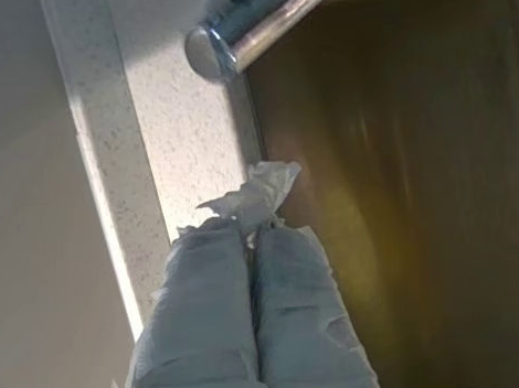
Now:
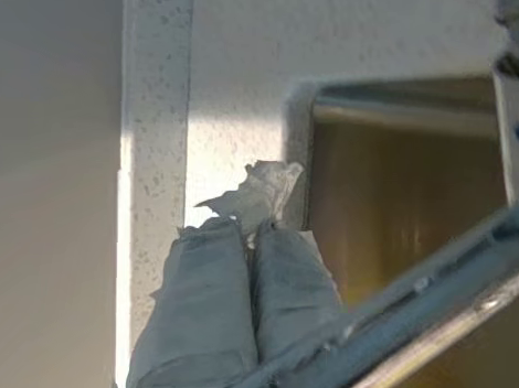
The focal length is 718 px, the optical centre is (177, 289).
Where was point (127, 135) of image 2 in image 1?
[75, 100]
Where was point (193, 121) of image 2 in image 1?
[130, 69]
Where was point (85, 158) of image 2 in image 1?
[43, 132]
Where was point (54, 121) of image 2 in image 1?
[5, 106]
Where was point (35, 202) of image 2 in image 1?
[10, 184]
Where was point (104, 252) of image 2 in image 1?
[85, 214]
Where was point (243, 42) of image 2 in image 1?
out of view
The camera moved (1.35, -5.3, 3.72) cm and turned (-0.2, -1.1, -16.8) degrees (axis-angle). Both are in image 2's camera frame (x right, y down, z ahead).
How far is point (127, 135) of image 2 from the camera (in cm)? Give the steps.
Match in image 1: (75, 100)
Lens distortion: small
Without the rotation = (75, 100) rotated by (0.2, 1.1, 16.8) degrees = (148, 78)
Disparity in y = 78 - 135 = -57 px
Pixels from centre = 78 - 289 = -211 px
Depth = (focal length * move down - pixels from centre * move ahead) / disparity = (718 * (-5.3) - (-211) * 3.72) / (-57) = (-3805.4 - (-784.92)) / (-57) = -3020.48 / (-57) = 53.0 cm
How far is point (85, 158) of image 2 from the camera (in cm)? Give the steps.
Match in image 1: (43, 132)
Lens distortion: small
Without the rotation = (43, 132) rotated by (0.2, 1.1, 16.8) degrees = (108, 100)
Disparity in y = 100 - 158 = -58 px
Pixels from centre = 100 - 289 = -189 px
Depth = (focal length * move down - pixels from centre * move ahead) / disparity = (718 * (-5.3) - (-189) * 3.72) / (-58) = (-3805.4 - (-703.08)) / (-58) = -3102.32 / (-58) = 53.5 cm
